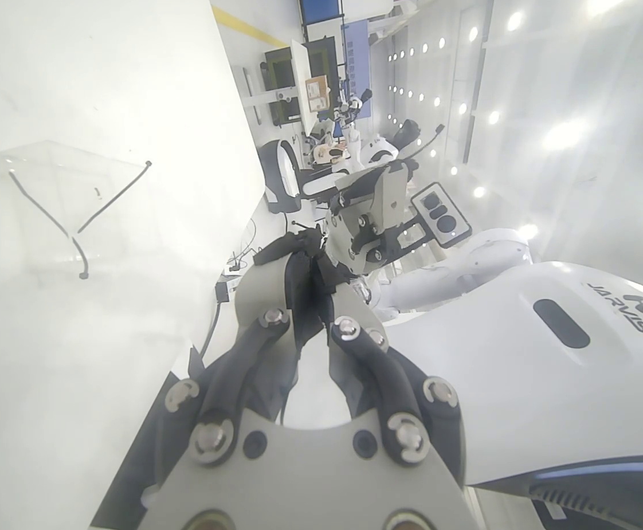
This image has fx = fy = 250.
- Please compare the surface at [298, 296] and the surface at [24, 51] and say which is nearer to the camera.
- The surface at [298, 296]
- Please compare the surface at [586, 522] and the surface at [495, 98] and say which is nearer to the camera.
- The surface at [586, 522]
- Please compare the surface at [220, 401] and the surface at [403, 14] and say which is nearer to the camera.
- The surface at [220, 401]
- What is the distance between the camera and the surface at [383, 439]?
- 0.061 m
